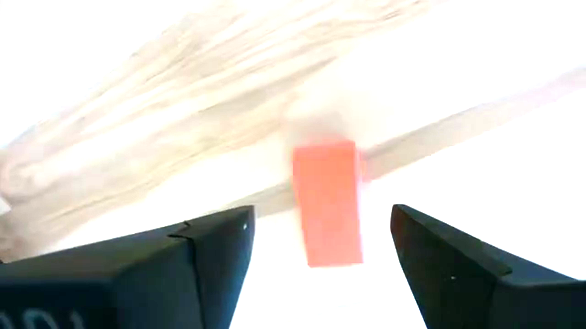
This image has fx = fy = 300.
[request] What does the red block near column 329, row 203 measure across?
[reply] around 30 mm
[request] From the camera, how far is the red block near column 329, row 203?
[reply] around 140 mm
